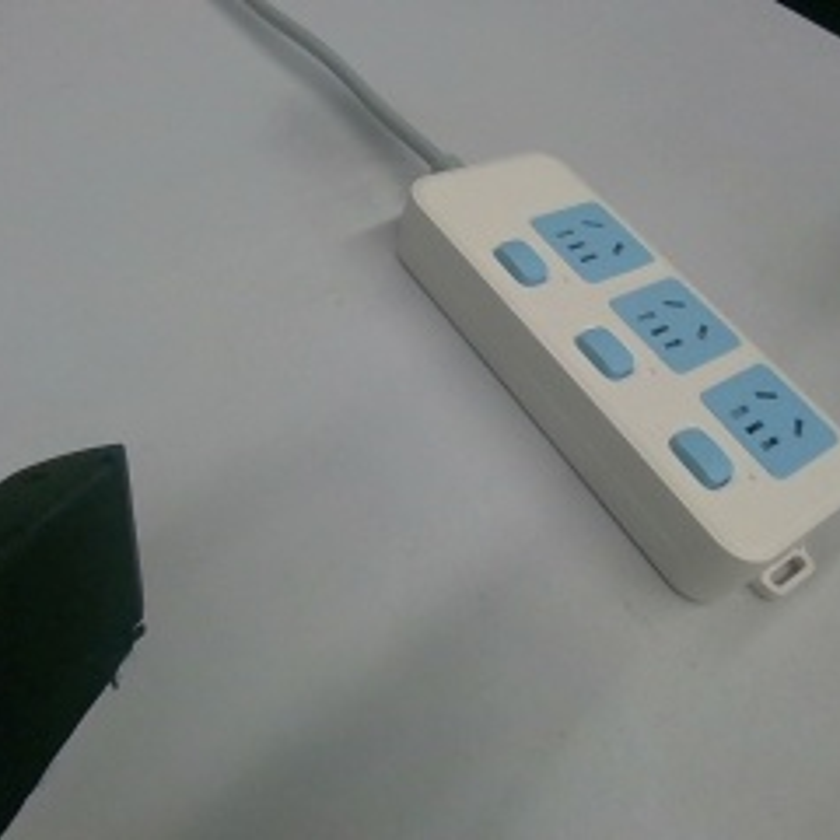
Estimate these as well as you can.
(1) How long is the strip seen at (642, 358) please?
Options: 16.7 centimeters | 27.4 centimeters
Solution: 16.7 centimeters
(2) depth from camera for the strip seen at (642, 358)
Options: 47.1 centimeters | 23.2 centimeters
Solution: 23.2 centimeters
